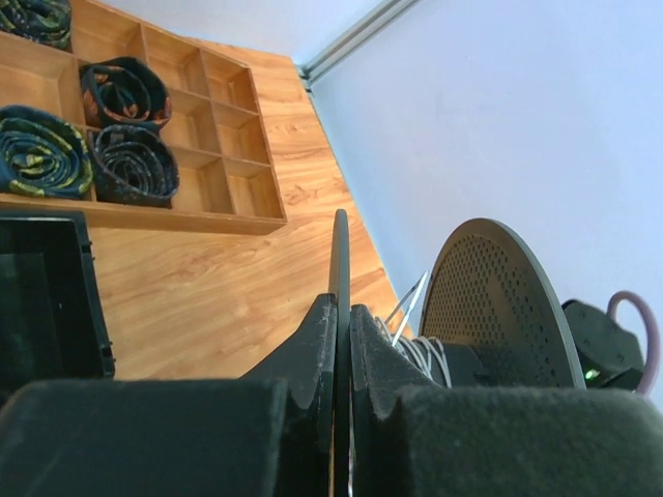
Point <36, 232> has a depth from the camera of 382 mm.
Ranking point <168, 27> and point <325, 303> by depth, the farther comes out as point <168, 27>.
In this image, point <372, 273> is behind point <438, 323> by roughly 584 mm.
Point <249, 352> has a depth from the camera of 564 mm.
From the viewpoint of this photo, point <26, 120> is 410 mm away.
